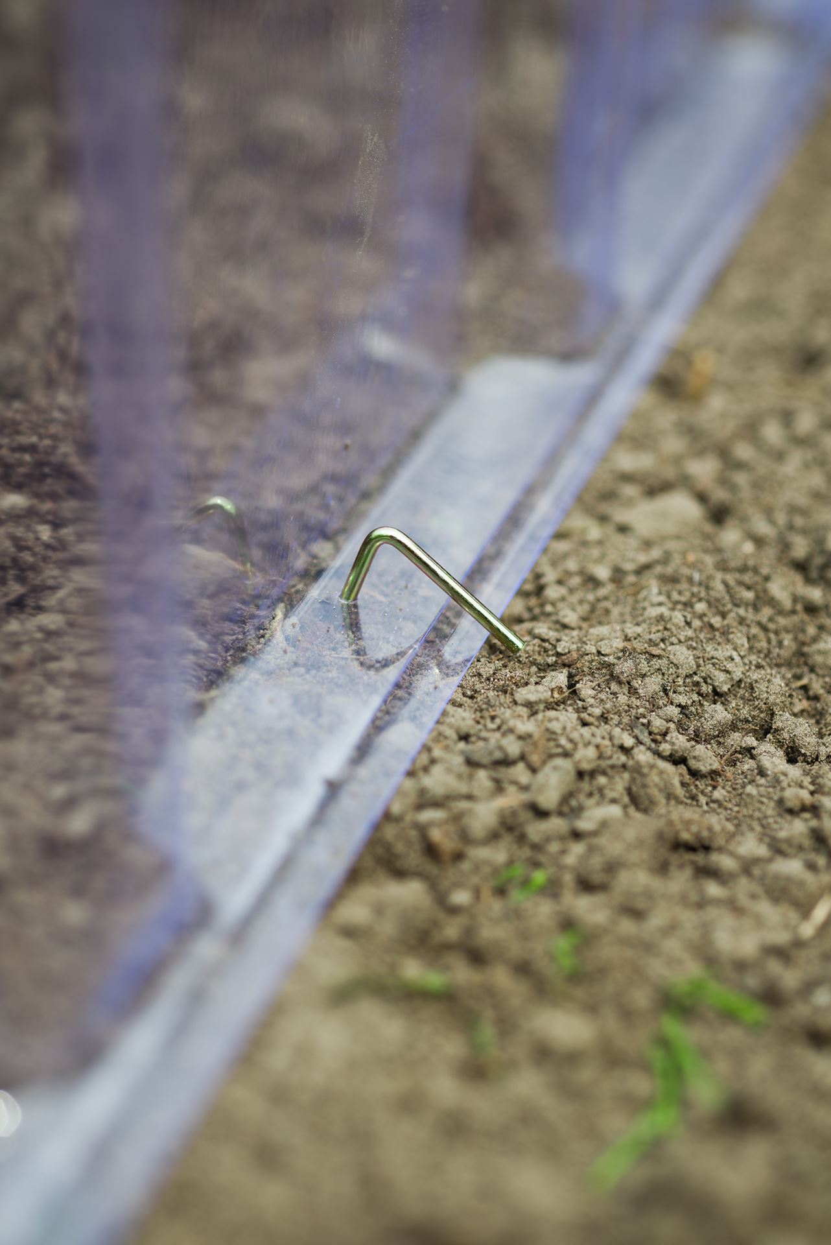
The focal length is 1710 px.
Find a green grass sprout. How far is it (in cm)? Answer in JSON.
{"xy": [675, 1071], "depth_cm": 36.7}
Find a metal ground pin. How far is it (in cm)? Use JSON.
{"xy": [430, 574], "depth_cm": 46.0}
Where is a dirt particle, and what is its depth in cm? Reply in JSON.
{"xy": [663, 515], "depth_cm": 52.3}
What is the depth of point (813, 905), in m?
0.403
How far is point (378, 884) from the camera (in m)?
0.402
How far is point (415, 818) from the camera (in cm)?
41.6
